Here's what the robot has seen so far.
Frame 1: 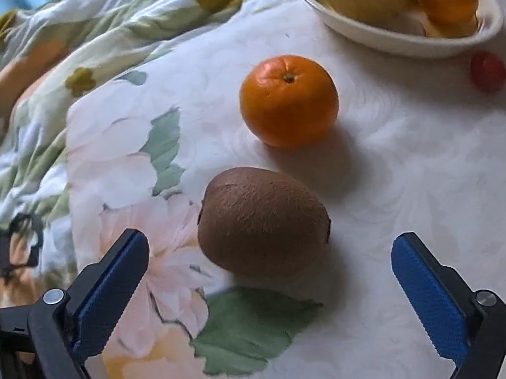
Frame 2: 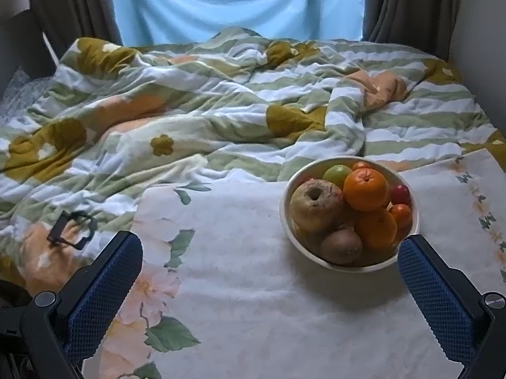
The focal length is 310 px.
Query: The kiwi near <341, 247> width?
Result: Approx. 5.0 cm.
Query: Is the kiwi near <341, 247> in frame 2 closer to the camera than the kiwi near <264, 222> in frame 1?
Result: No.
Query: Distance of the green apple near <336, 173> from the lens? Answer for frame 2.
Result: Approx. 43.0 cm.
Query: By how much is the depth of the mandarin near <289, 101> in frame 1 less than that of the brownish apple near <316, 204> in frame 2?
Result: 21.3 cm.
